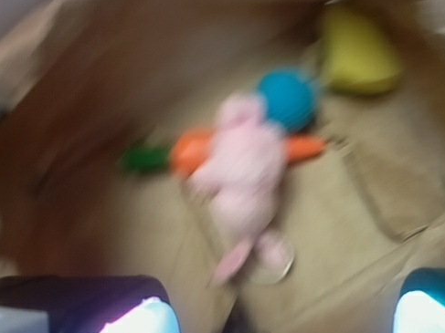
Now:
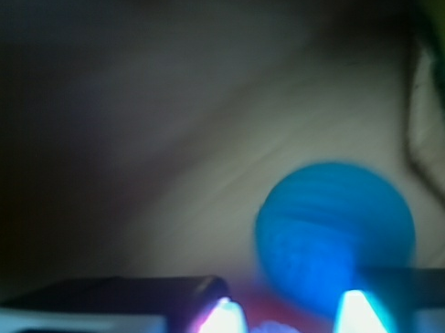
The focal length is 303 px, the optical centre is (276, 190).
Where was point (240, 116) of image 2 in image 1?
[230, 67]
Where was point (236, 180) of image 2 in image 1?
[223, 95]
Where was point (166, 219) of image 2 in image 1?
[190, 107]
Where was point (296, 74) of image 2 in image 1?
[259, 52]
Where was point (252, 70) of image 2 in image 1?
[238, 47]
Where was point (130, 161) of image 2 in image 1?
[179, 77]
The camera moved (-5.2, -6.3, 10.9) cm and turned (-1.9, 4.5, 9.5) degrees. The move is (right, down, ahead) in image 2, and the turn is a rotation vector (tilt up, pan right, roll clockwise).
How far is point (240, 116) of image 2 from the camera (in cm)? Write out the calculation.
In image 1: (230, 67)
Lens distortion: small
With the camera's turn undone = (230, 67) rotated by (1.9, -4.5, -9.5) degrees = (183, 64)
Parallax in x = 183 - 240 = -57 px
Pixels from centre = 183 - 276 = -93 px
Depth = (focal length × move right - pixels from centre × move ahead) / parallax = (303 × (-5.2) - (-93) × 10.9) / (-57) = (-1575.6 - (-1013.7)) / (-57) = -561.9 / (-57) = 9.9 cm
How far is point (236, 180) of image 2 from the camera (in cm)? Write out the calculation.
In image 1: (223, 95)
Lens distortion: small
With the camera's turn undone = (223, 95) rotated by (1.9, -4.5, -9.5) degrees = (181, 94)
Parallax in y = 94 - 180 = -86 px
Pixels from centre = 94 - 190 = -96 px
Depth = (focal length × move down - pixels from centre × move ahead) / parallax = (303 × (-6.3) - (-96) × 10.9) / (-86) = (-1908.9 - (-1046.4)) / (-86) = -862.5 / (-86) = 10.0 cm
